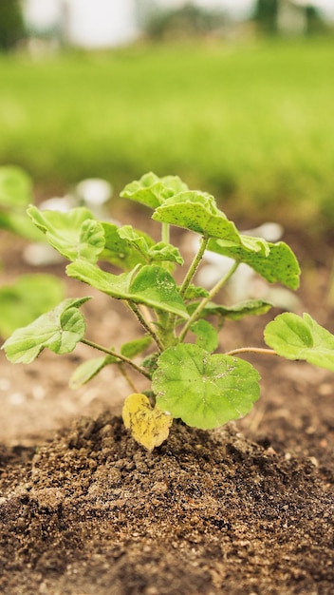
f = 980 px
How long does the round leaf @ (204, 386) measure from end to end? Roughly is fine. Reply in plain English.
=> In real life, the round leaf @ (204, 386) is about 2 inches long.
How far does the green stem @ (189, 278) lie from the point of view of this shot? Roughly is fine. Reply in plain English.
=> From where the picture was taken, the green stem @ (189, 278) is about 20 inches away.
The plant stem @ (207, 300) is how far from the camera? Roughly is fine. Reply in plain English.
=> In camera coordinates, the plant stem @ (207, 300) has a depth of 21 inches.
